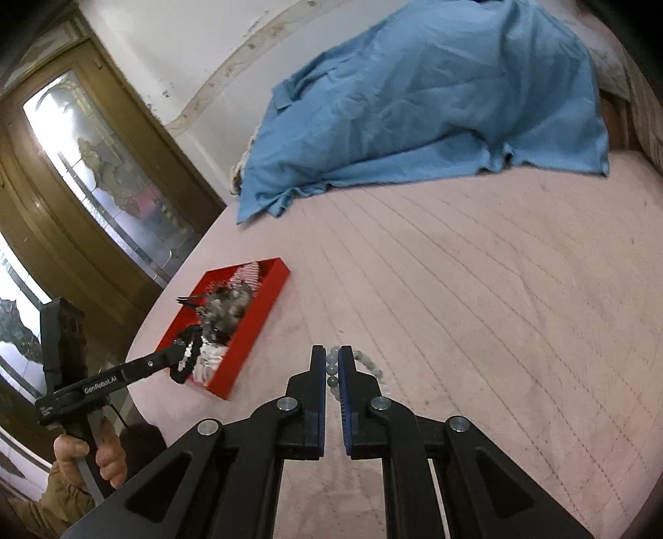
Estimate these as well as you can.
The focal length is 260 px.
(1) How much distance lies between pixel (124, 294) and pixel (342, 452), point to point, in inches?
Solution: 46.7 inches
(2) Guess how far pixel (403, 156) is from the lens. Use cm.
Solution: 45.3 centimetres
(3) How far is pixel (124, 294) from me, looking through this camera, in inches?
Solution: 35.4 inches
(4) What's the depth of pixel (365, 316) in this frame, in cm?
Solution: 28.9 centimetres
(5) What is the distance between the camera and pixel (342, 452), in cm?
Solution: 19.0 centimetres
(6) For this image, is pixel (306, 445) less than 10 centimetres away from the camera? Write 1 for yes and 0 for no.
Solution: 1
